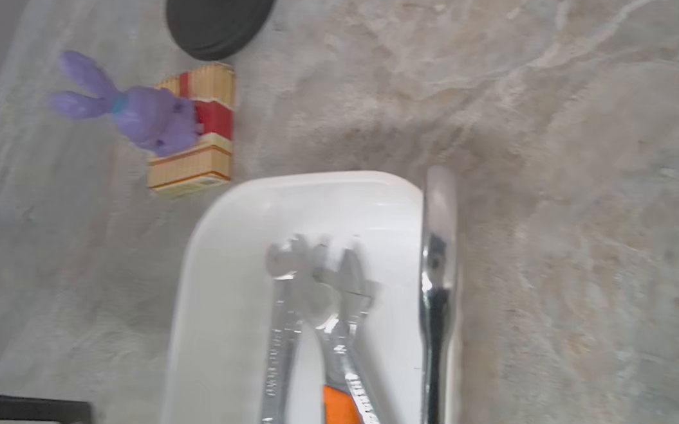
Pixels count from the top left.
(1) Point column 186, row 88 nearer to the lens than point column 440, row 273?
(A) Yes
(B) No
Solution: B
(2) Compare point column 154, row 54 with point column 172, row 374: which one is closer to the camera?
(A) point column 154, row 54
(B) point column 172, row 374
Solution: B
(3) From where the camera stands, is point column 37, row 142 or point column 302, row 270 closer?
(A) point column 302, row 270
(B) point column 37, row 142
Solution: A
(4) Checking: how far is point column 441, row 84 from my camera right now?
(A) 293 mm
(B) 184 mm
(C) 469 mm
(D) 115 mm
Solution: A
